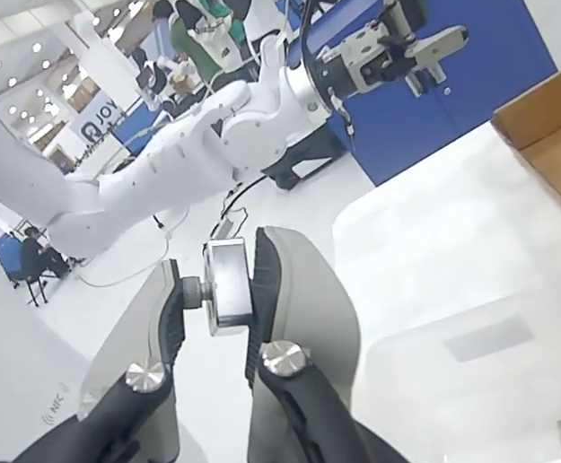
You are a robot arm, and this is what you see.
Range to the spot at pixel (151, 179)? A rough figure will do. 582mm
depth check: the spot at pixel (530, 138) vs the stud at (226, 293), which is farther the spot at pixel (530, 138)
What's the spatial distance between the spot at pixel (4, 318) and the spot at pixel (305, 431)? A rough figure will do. 347mm
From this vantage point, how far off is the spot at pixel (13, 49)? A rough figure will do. 5046mm
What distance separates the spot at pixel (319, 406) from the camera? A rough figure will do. 81mm
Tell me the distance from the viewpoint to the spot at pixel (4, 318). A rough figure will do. 329mm
